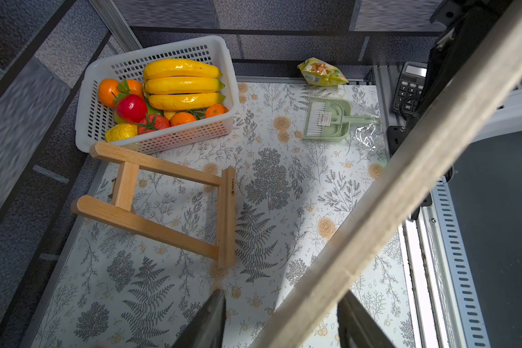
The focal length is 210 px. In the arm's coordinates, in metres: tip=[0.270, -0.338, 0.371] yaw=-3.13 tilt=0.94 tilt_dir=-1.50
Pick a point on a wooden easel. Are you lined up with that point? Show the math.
Wooden easel: pixel (114, 215)
Where the gripper would land if lowered vertically: (292, 293)
Error right in the picture ≈ -0.212 m
Error up in the picture ≈ 0.080 m
Picture right, in the arm's axes = (cos(yaw), sin(yaw)) = (cos(-3.13), sin(-3.13)) = (-1.000, -0.012)
Picture up, in the arm's axes = (-sin(yaw), cos(yaw)) = (0.012, -1.000)
Move = error right * picture right + error up * picture up = -0.212 * (-1.000, -0.012) + 0.080 * (0.012, -1.000) = (0.213, -0.077) m
Target = tip + move = (0.270, -0.338) + (0.213, -0.077) = (0.483, -0.415) m
Length of the move = sqrt(0.213^2 + (-0.077)^2) = 0.226 m
Lined up (within 0.02 m)? 0.226 >= 0.02, so no
